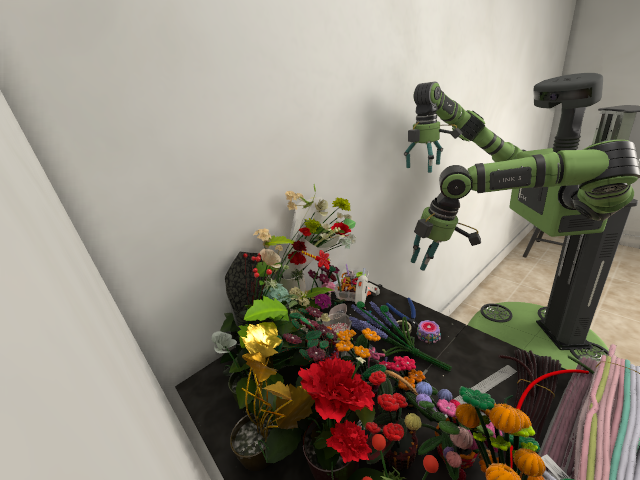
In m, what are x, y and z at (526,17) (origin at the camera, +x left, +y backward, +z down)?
(-1.058, -1.536, -1.140)

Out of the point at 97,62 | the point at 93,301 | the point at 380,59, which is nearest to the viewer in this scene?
the point at 93,301

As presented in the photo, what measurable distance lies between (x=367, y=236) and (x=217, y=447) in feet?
2.54

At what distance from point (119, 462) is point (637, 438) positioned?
2.080ft

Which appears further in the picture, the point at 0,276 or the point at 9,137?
the point at 9,137

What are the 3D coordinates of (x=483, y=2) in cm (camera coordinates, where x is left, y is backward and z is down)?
(-67.3, -123.5, -97.8)

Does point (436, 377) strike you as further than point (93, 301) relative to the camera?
Yes

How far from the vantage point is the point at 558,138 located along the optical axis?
37.53 inches

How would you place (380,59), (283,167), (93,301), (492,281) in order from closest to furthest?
1. (93,301)
2. (283,167)
3. (380,59)
4. (492,281)

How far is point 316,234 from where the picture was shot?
0.89 meters

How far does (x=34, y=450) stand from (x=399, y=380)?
62.2cm

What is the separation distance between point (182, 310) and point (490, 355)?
28.35 inches

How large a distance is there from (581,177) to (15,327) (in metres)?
0.78

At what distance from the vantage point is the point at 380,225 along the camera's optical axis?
1.15 metres

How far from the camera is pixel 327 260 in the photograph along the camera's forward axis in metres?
0.76

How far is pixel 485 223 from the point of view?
1.89 m

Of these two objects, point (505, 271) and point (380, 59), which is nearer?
point (380, 59)

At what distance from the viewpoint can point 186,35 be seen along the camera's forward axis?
1.889ft

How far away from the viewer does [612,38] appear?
75.16 inches

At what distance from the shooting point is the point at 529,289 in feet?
6.41

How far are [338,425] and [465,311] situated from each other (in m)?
1.67

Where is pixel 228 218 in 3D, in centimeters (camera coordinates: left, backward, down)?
(22.2, -72.9, -5.2)

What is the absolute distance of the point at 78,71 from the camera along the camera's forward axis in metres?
0.49
